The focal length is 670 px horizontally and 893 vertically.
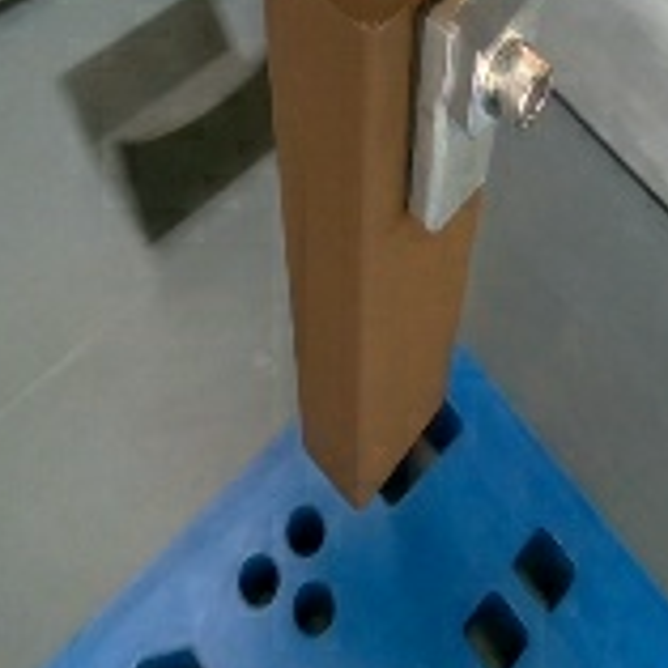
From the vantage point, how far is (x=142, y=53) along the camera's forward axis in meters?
0.469

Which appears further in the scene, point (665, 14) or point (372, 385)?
point (665, 14)

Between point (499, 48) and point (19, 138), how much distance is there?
45.2 cm

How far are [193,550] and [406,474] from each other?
0.386ft

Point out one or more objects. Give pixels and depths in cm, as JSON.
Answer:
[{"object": "blue board", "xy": [619, 568], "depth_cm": 30.1}]

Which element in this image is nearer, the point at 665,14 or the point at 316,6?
the point at 316,6

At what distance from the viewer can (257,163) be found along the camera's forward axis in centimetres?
46.3

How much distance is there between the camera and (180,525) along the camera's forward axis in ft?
1.204

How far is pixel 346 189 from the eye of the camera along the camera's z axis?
0.135 metres

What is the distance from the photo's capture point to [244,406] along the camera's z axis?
15.47 inches

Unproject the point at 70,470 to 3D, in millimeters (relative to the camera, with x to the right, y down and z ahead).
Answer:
(-147, 56, 380)

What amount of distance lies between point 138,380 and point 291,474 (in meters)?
0.126

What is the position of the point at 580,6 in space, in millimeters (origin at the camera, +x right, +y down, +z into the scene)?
(179, -179, 466)

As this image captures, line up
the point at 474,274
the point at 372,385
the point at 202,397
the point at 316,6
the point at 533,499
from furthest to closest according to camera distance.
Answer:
1. the point at 474,274
2. the point at 202,397
3. the point at 533,499
4. the point at 372,385
5. the point at 316,6

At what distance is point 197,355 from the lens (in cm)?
40.7

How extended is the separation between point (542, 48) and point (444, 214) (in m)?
0.392

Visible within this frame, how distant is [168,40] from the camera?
476 millimetres

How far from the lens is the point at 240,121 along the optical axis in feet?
1.408
